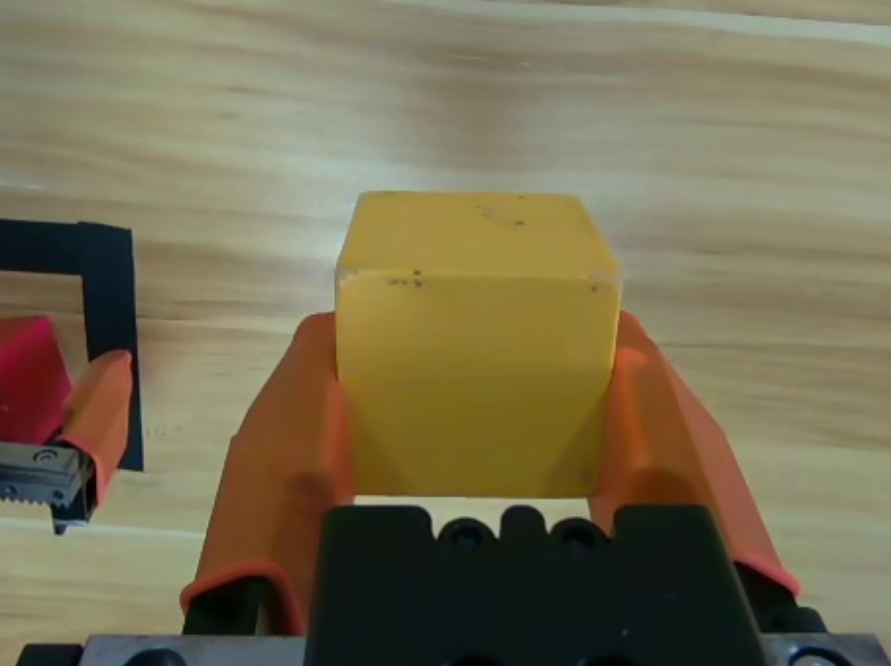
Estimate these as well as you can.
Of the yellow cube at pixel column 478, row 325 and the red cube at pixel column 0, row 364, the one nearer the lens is the yellow cube.
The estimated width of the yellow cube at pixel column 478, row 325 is 4.1 cm.
